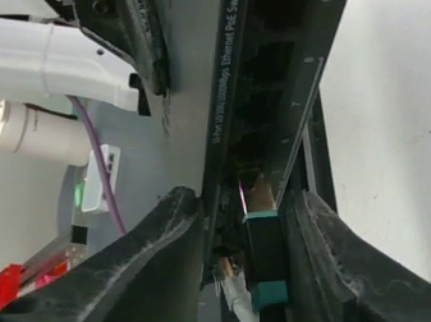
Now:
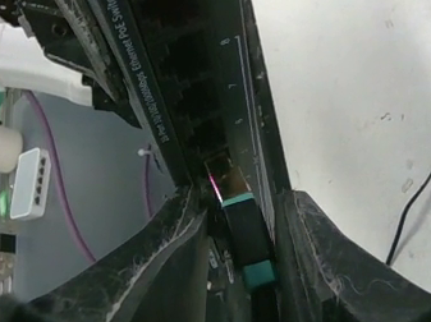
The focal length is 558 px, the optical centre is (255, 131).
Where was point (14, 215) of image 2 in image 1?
[85, 208]
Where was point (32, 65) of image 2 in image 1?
[80, 69]
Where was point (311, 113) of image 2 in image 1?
[359, 122]
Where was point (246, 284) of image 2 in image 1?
moved
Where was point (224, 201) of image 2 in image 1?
moved
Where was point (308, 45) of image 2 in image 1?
[359, 49]
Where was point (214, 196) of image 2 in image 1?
moved
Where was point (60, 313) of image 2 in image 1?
on the gripper
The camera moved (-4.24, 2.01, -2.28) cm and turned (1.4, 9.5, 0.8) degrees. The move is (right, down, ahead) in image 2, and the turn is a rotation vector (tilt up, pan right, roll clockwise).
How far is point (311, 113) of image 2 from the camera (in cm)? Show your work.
Same point in image 1: (359, 122)
Lens distortion: small
With the camera's turn undone = (359, 122) rotated by (-1.4, -9.5, -0.8) degrees = (265, 135)
Shift in x = 265 - 311 = -46 px
Pixels from centre = 265 - 255 = 10 px
Depth = (focal length * move right - pixels from centre * move ahead) / shift = (558 * (-4.24) - 10 * (-2.28)) / (-46) = (-2365.92 - (-22.8)) / (-46) = -2343.12 / (-46) = 50.9 cm
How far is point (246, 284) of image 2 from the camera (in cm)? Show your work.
Same point in image 1: it moved, so can't triangulate
Depth by eye ≈ 12.4 cm
